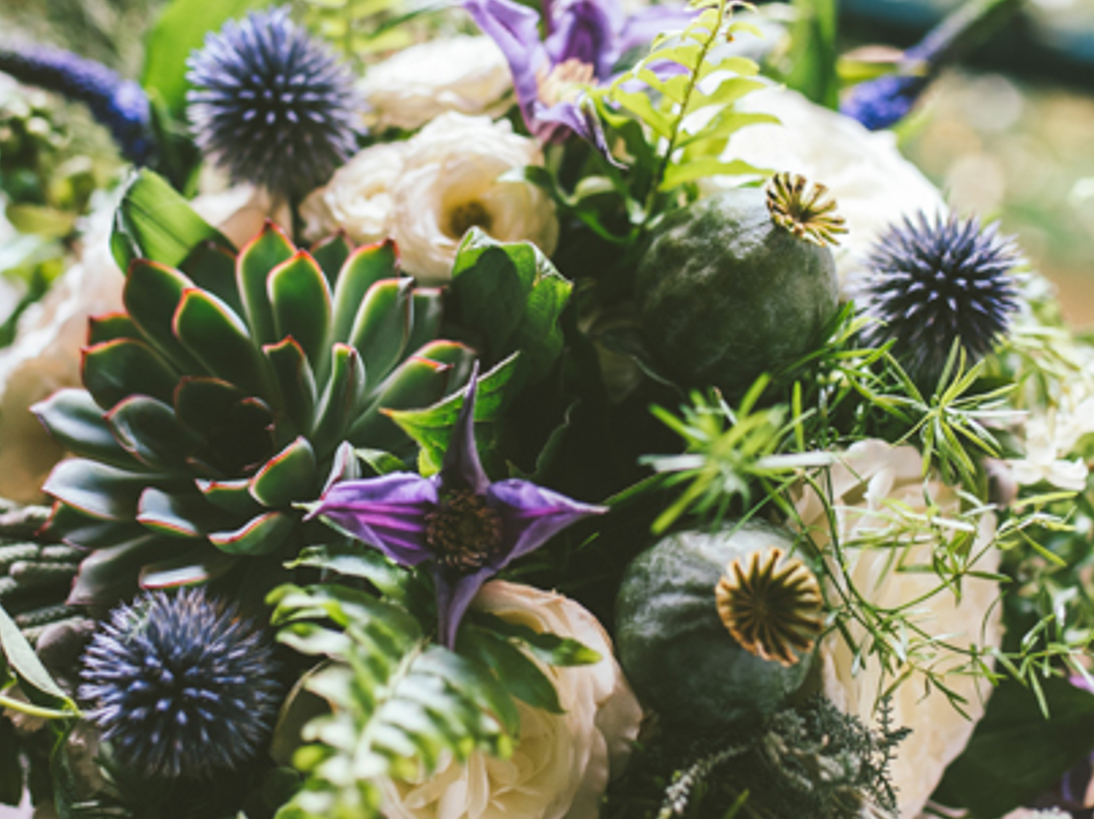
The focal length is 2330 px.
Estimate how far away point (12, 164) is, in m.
0.640
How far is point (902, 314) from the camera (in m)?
0.516
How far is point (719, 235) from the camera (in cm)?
50.3
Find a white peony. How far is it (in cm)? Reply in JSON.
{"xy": [915, 586], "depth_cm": 50.9}
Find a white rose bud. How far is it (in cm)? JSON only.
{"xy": [540, 760], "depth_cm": 47.8}
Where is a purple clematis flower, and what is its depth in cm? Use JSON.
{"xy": [453, 518], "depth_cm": 47.7}
